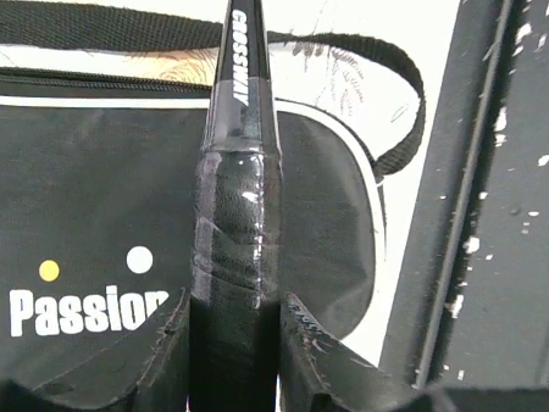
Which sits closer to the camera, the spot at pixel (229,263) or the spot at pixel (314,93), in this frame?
The spot at pixel (229,263)
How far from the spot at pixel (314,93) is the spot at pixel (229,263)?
4.0in
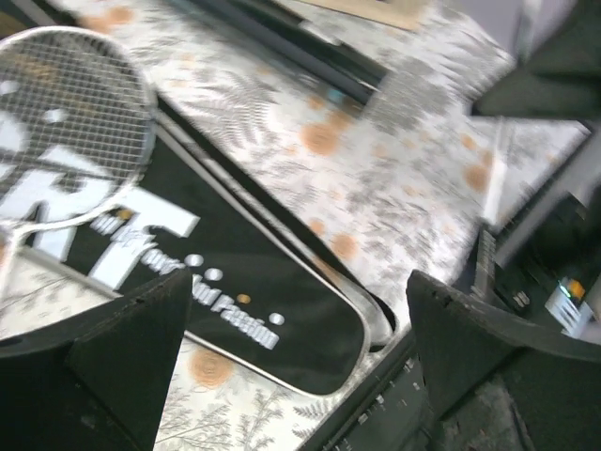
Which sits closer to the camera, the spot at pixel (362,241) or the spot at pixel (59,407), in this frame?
The spot at pixel (59,407)
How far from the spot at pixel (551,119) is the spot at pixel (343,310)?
9.6in
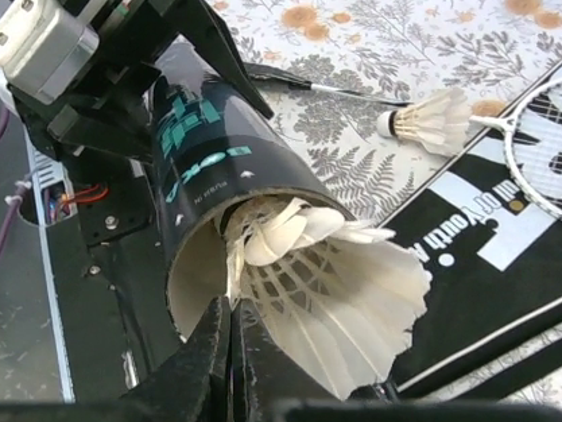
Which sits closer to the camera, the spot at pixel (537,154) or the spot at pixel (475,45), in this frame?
The spot at pixel (537,154)
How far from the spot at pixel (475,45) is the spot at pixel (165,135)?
19.5in
